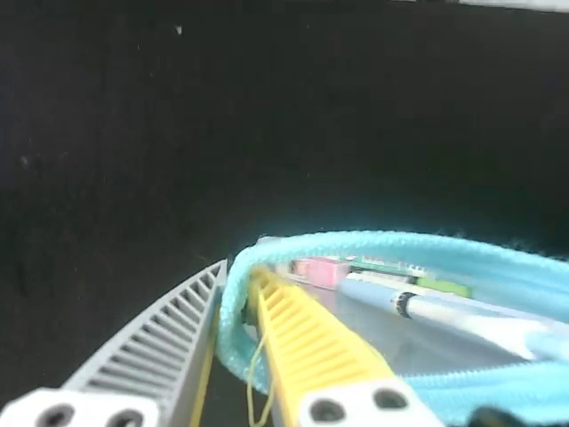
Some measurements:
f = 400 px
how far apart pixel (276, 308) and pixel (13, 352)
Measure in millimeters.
305 mm
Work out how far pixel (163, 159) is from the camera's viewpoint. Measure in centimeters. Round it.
34 cm
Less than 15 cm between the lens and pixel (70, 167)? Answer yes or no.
No
